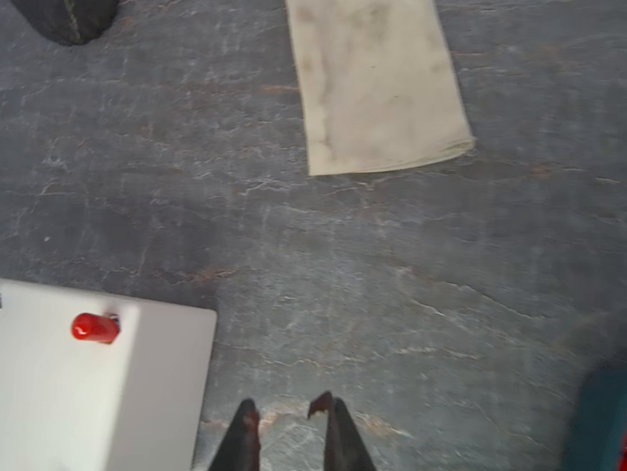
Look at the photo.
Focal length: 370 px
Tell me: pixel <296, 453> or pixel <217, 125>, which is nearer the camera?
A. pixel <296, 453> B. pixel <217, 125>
A
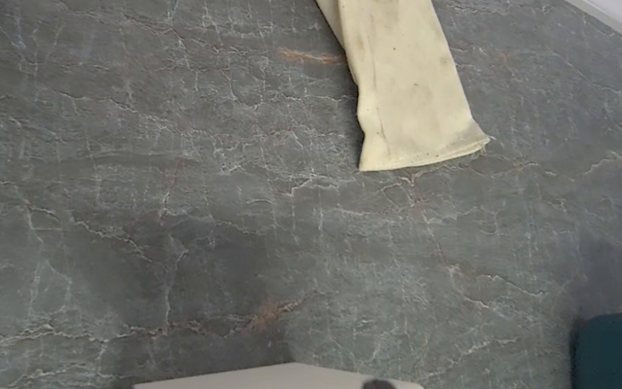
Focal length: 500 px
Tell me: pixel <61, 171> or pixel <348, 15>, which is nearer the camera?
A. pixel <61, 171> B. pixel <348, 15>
A
